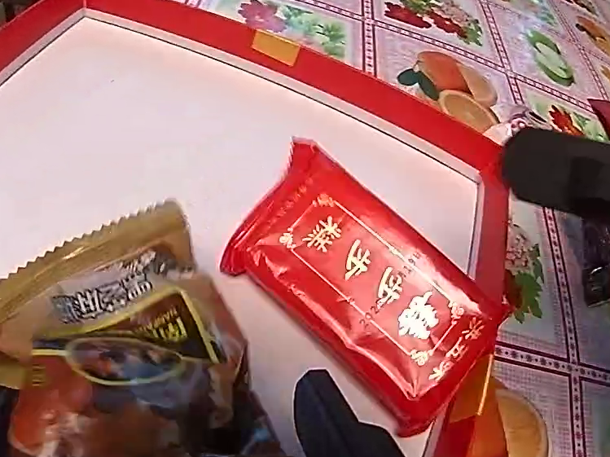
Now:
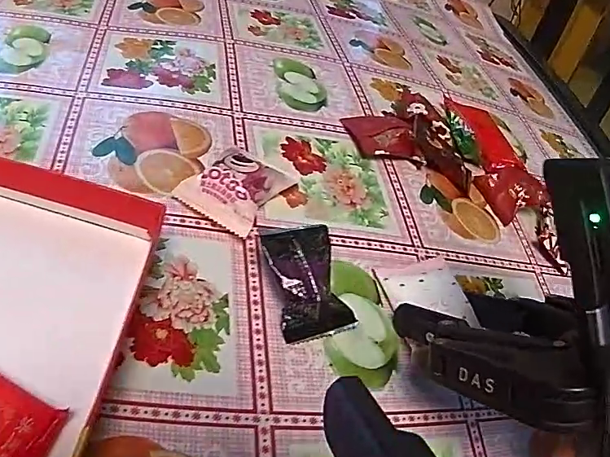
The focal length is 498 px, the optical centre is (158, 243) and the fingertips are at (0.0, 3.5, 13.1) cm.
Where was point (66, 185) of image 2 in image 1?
[405, 106]
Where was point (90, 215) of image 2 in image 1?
[422, 142]
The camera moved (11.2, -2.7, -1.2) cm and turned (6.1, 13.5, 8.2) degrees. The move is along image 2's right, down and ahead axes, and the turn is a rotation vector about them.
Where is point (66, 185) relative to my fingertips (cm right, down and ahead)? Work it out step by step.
In image 1: (405, 106)
Lens distortion: too large to triangulate
Depth by eye ≈ 26.1 cm
Right of the camera = (x − centre x) × depth / focal length = (66 − 158) × 26.1 / 498 = -4.8 cm
Down from the camera = (y − centre y) × depth / focal length = (185 − 243) × 26.1 / 498 = -3.0 cm
From the fingertips = (right, down, depth) − fingertips = (-4.8, -3.0, 26.1) − (0.0, 3.5, 13.1) = (-4.8, -6.5, 13.0) cm
Is that point where the fingertips would close? no
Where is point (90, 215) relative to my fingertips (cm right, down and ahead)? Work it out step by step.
In image 1: (422, 142)
Lens distortion: too large to triangulate
Depth by eye ≈ 26.8 cm
Right of the camera = (x − centre x) × depth / focal length = (90 − 158) × 26.8 / 498 = -3.7 cm
Down from the camera = (y − centre y) × depth / focal length = (215 − 243) × 26.8 / 498 = -1.5 cm
From the fingertips = (right, down, depth) − fingertips = (-3.7, -1.5, 26.8) − (0.0, 3.5, 13.1) = (-3.7, -5.0, 13.7) cm
Is that point where the fingertips would close? no
